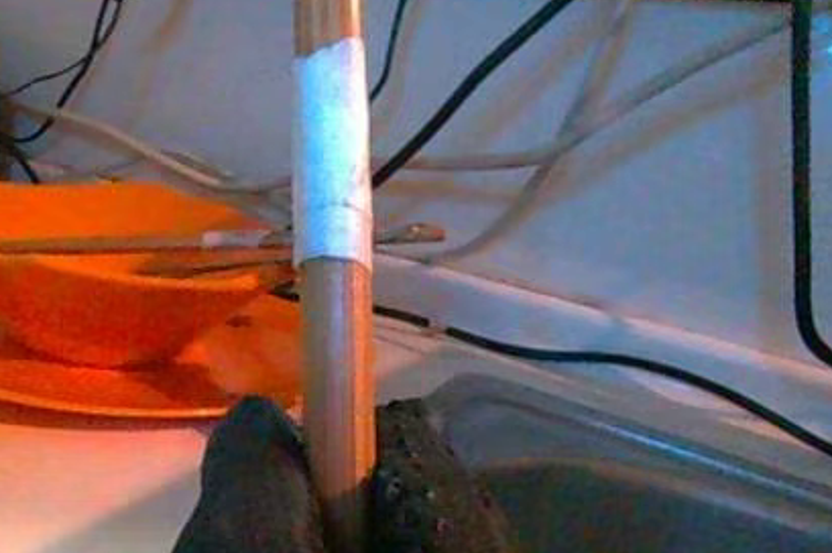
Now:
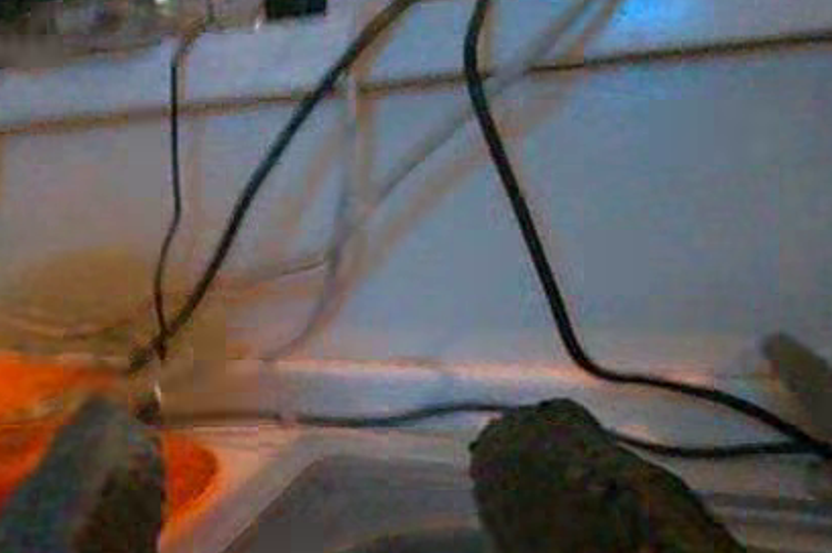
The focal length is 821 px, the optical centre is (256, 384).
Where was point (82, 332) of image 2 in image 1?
[238, 186]
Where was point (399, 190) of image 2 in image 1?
[636, 110]
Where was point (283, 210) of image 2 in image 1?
[496, 104]
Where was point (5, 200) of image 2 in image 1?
[188, 28]
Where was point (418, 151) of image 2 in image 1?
[673, 71]
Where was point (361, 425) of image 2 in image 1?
[509, 352]
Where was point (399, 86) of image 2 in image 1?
out of view
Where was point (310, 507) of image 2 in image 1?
[458, 415]
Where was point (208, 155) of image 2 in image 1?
[430, 26]
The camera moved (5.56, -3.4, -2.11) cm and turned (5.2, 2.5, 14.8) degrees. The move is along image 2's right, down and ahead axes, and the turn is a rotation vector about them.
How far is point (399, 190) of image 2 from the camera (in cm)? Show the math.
In image 1: (636, 110)
Lens distortion: small
Without the rotation = (636, 110) rotated by (-5.2, -2.5, -14.8) degrees = (514, 115)
Parallax in x = 514 - 399 = 115 px
Pixels from centre = 514 - 256 = 258 px
Depth = (focal length * move right - pixels from centre * move ahead) / parallax = (821 * 5.56 - 258 * (-2.11)) / 115 = (4564.76 - (-544.38)) / 115 = 5109.14 / 115 = 44.4 cm
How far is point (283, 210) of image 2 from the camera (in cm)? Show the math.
In image 1: (496, 104)
Lens distortion: small
Without the rotation = (496, 104) rotated by (-5.2, -2.5, -14.8) degrees = (385, 141)
Parallax in x = 385 - 283 = 102 px
Pixels from centre = 385 - 256 = 129 px
Depth = (focal length * move right - pixels from centre * move ahead) / parallax = (821 * 5.56 - 129 * (-2.11)) / 102 = (4564.76 - (-272.19)) / 102 = 4836.95 / 102 = 47.4 cm
